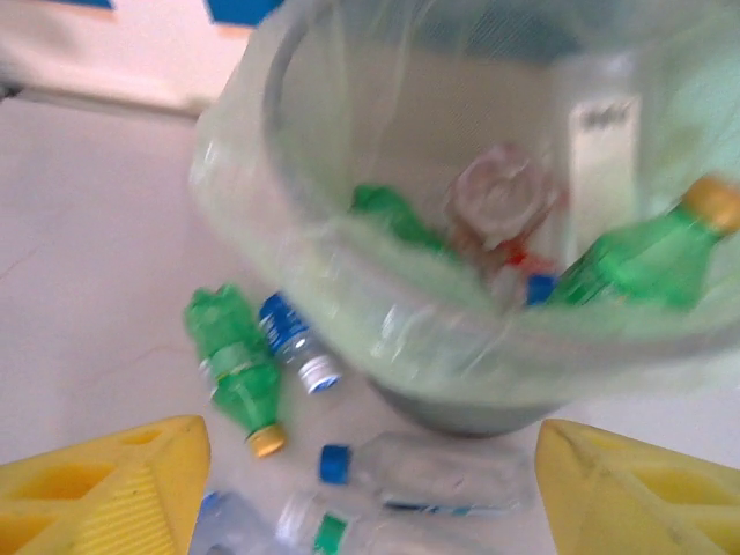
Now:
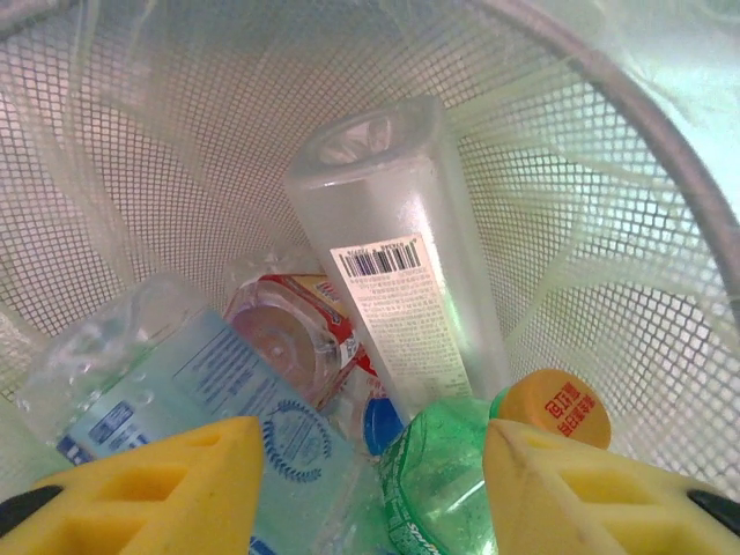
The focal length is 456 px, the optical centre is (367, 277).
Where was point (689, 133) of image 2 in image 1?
out of view
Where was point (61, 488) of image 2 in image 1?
on the gripper
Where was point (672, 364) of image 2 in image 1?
out of view
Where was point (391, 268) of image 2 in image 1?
[606, 125]
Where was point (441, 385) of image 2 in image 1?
[612, 227]
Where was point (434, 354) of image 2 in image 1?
[614, 199]
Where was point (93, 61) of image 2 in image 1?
out of view
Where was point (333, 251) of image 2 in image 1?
[572, 109]
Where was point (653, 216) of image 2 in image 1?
out of view
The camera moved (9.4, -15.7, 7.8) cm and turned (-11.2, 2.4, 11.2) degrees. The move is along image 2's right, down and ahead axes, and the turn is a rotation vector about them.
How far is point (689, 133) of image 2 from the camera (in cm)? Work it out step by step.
Match in image 1: out of view, so can't triangulate
Depth ≈ 11.0 cm
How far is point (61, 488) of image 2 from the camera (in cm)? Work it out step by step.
Match in image 1: it moves with the camera, so can't triangulate
Depth ≈ 6.4 cm
